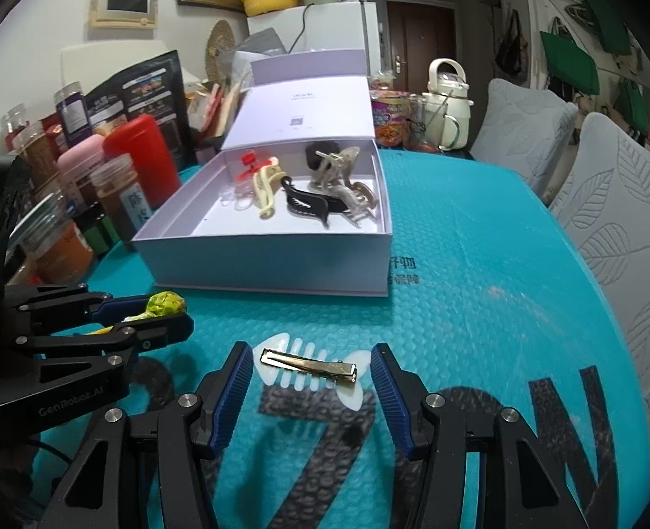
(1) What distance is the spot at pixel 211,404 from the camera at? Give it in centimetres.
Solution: ~6.8 centimetres
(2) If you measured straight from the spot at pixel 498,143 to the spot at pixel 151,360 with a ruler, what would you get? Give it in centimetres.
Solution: ~92.0 centimetres
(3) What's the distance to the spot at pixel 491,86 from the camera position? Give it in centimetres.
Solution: ~62.6 centimetres
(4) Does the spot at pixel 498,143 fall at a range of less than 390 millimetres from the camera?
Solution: no
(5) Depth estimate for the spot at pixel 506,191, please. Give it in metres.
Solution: ~0.308 metres
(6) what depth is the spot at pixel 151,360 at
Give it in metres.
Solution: ~0.167 metres
